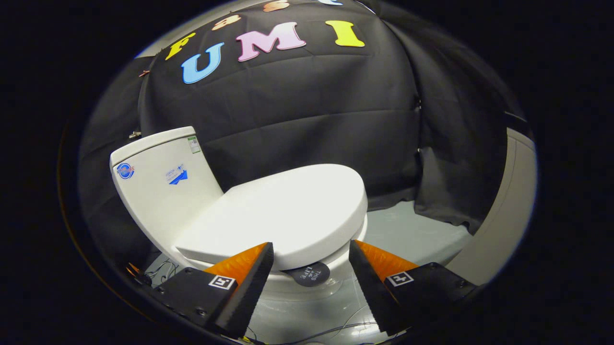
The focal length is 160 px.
At what distance from the camera does the spot at pixel x=395, y=212 appear?
Answer:
0.784 m.
What's the front-to-back distance from the square black-and-white marker near x=221, y=281 to the spot at pixel x=185, y=215, relative to the camera?
Answer:
0.229 m.
Estimate depth: the spot at pixel x=347, y=96.
Answer:
0.620 m.
Estimate how far from the lens the spot at pixel x=439, y=185 is.
Answer:
0.639 m.
What is the depth value of the spot at pixel x=360, y=141?
Answer:
0.712 m.
